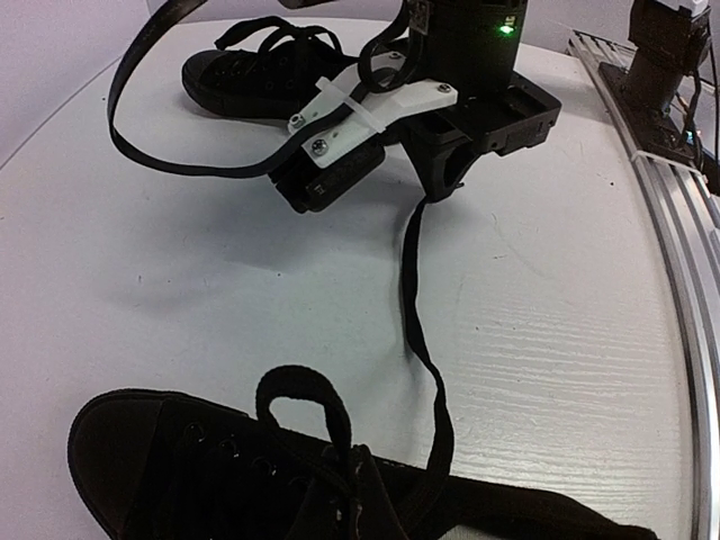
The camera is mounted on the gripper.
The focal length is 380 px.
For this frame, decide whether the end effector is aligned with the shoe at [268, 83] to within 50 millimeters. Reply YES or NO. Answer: NO
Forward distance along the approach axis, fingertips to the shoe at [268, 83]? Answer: 27.1 centimeters forward.
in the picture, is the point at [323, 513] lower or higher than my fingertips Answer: Lower.
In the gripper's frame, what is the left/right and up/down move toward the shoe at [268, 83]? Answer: 7.1 centimeters left and 9.7 centimeters up.
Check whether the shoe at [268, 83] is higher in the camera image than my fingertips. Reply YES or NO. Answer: YES.
